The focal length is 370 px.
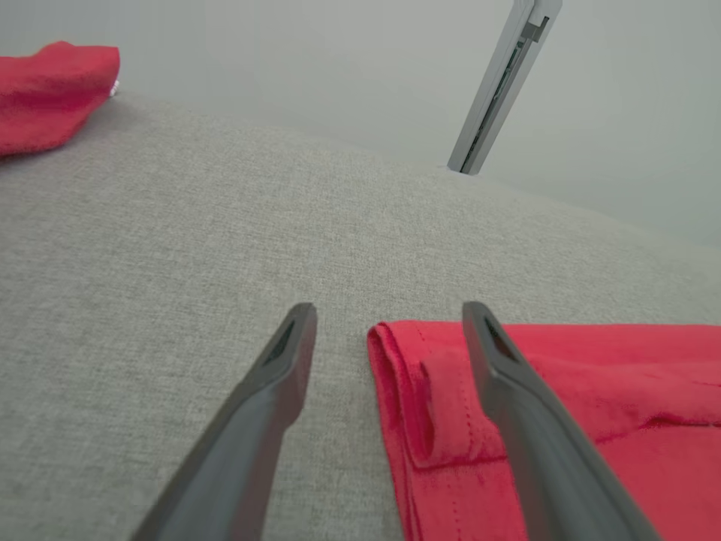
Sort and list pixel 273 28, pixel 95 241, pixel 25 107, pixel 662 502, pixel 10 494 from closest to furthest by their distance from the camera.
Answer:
pixel 10 494 < pixel 662 502 < pixel 95 241 < pixel 25 107 < pixel 273 28

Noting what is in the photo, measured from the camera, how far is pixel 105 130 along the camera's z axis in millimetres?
247

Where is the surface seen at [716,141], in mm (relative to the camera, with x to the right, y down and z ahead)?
(683, -251, 625)

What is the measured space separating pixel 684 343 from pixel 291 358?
22.7 centimetres

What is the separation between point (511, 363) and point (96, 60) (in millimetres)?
286

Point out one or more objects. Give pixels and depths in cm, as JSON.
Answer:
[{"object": "metal post", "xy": [499, 83], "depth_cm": 61.0}, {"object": "hem", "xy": [412, 391], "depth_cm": 12.3}]

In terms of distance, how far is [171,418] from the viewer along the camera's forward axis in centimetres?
11.9

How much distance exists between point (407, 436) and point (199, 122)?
275 millimetres

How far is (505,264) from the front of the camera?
0.746 ft

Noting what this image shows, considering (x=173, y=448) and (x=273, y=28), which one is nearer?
(x=173, y=448)

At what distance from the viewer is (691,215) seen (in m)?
0.729

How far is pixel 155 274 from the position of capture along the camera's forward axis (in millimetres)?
162

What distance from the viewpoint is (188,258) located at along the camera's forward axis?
173 mm

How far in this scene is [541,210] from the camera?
32.1 centimetres

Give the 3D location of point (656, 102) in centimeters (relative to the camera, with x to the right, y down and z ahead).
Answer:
(52.3, -30.0, 59.4)

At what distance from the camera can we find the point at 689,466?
0.135 metres

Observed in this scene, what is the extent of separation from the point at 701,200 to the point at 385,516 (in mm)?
967

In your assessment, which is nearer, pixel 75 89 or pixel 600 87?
pixel 75 89
